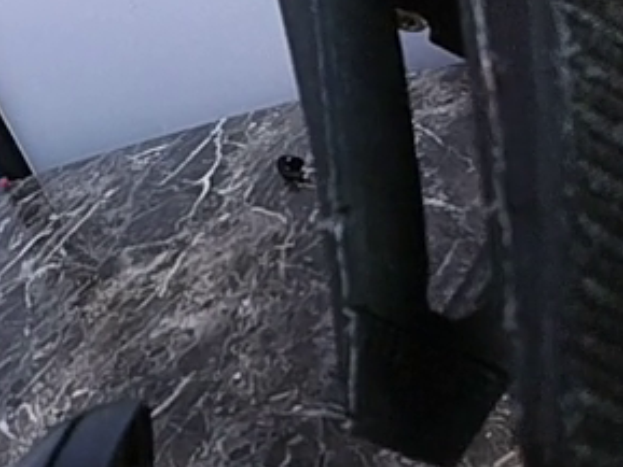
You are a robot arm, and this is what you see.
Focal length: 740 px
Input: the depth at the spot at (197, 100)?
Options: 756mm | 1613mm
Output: 756mm
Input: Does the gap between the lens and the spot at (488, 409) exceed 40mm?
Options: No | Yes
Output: Yes
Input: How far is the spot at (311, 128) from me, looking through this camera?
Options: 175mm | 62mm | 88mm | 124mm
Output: 88mm
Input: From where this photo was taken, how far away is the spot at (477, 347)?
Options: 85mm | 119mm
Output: 85mm
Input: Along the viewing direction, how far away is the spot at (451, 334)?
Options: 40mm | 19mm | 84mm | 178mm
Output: 84mm
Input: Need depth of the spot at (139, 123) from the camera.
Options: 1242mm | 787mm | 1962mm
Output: 787mm
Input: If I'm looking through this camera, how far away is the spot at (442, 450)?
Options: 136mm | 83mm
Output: 83mm
